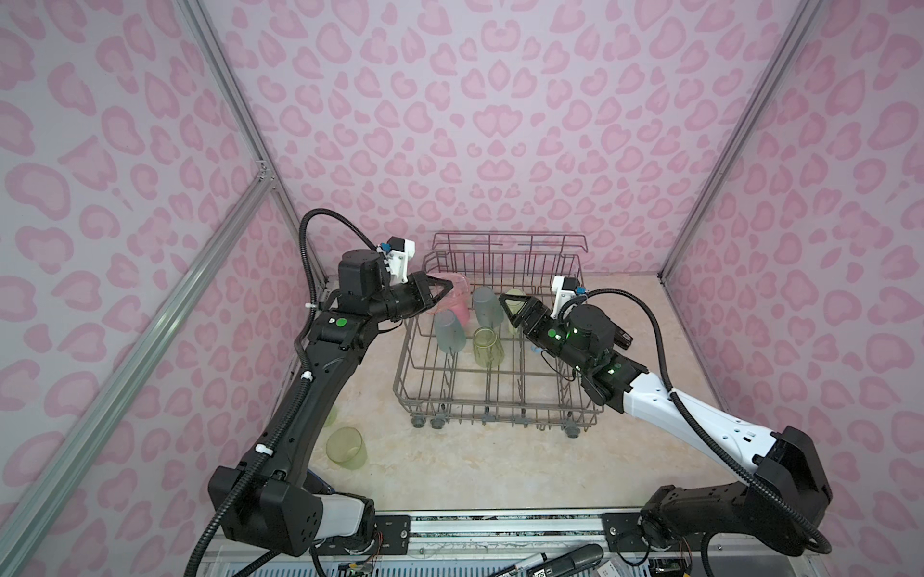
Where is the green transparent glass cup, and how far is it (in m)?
(489, 353), 0.995 m
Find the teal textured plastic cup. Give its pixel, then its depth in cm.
(489, 311), 101.1 cm
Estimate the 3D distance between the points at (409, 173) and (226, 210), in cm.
44.3
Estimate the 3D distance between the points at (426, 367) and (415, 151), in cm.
57.3
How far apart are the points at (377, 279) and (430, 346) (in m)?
0.47
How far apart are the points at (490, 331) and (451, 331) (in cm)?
10.2
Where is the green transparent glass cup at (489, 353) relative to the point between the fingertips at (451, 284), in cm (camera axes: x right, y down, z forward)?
8.6, 17.3, 27.6
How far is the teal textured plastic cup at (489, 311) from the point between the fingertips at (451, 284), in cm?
31.1
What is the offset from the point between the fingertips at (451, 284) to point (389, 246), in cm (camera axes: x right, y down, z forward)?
-10.9, -6.6, -5.9
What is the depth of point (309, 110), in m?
0.86
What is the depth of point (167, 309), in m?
0.64
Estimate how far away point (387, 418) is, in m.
0.92
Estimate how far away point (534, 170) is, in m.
0.98
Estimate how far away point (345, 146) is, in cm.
92.5
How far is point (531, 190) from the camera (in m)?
1.03
